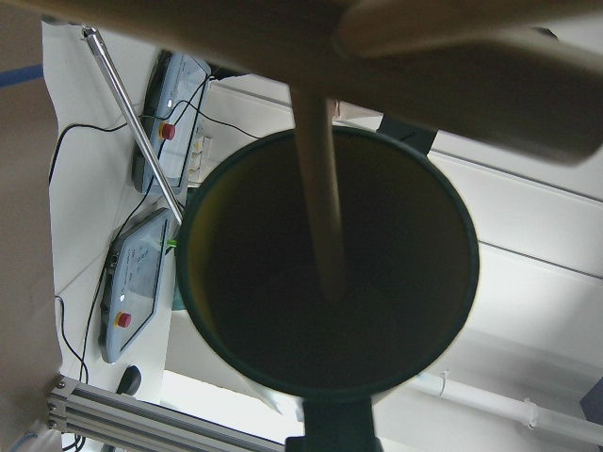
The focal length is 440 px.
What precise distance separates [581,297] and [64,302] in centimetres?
274.5

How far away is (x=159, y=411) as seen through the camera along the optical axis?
52.2cm

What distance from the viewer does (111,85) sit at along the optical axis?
594 millimetres

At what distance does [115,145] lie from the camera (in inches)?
28.41

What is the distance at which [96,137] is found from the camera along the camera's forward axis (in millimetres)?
656

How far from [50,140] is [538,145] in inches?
15.32

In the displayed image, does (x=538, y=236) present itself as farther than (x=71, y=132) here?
Yes

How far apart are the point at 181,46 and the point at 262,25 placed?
0.068 feet

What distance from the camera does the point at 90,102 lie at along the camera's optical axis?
61.5cm

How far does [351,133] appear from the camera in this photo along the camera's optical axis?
0.123 m

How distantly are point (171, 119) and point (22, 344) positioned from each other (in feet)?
1.693

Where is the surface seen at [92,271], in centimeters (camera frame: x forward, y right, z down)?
(77.4, -36.9, 7.6)

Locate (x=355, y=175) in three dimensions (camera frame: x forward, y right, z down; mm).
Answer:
(135, 17, -16)

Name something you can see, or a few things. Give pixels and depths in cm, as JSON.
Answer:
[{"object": "thin peg", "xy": [319, 188], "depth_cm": 12.1}]

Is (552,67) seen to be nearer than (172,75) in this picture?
Yes

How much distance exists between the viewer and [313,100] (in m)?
0.103

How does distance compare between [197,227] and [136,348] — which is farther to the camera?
[136,348]

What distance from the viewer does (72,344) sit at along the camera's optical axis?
776mm
